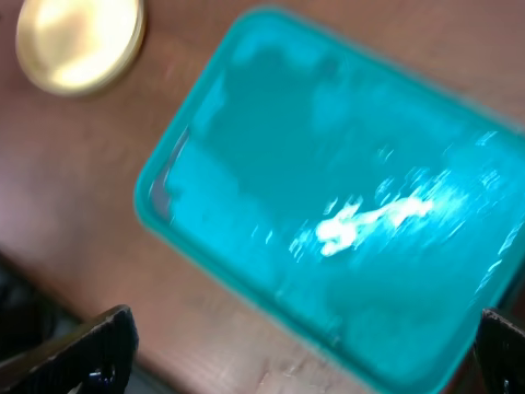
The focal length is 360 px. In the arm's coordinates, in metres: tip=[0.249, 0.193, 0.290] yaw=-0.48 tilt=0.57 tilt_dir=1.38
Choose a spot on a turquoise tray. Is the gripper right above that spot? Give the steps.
Turquoise tray: at (357, 198)
Going straight down, the gripper lands at: (354, 258)
Offset right in the picture ≈ 0.003 m
Offset up in the picture ≈ 0.065 m
Picture right, in the arm's axes = (cos(yaw), sin(yaw)) = (cos(-0.48), sin(-0.48)) = (0.887, -0.462)
Picture up, in the arm's axes = (-sin(yaw), cos(yaw)) = (0.462, 0.887)
Move = offset right × picture right + offset up × picture up = 0.003 × (0.887, -0.462) + 0.065 × (0.462, 0.887) = (0.033, 0.056) m
New position = tip + move = (0.249, 0.193) + (0.033, 0.056) = (0.282, 0.249) m
Length of the move = √(0.033² + 0.056²) = 0.065 m
Lined up (within 0.02 m)? 0.065 ≥ 0.02, so no
